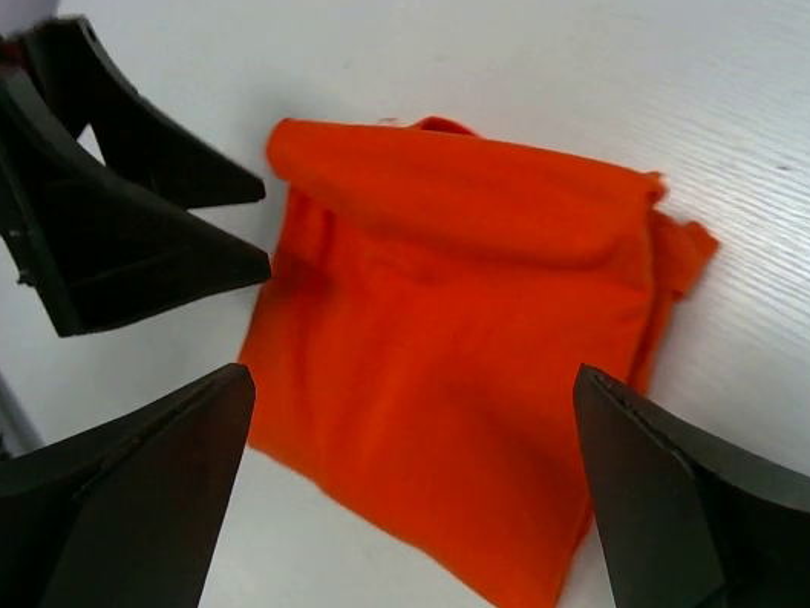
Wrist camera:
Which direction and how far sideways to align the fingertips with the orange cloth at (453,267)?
Right 0.013 m.

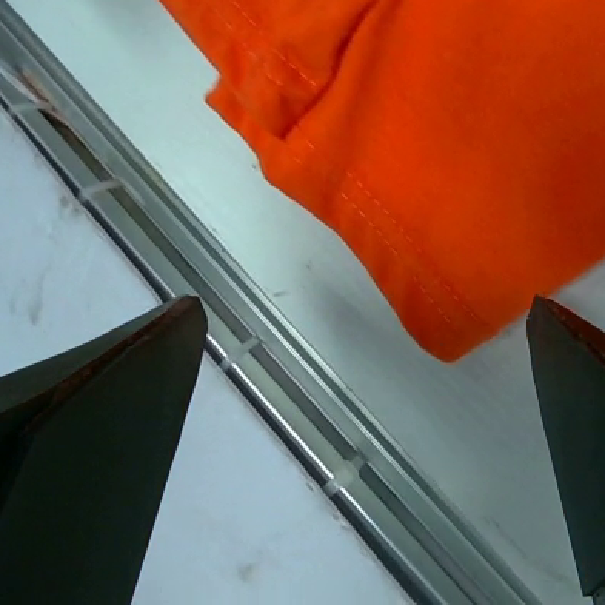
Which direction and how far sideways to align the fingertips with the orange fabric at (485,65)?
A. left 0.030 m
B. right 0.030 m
B

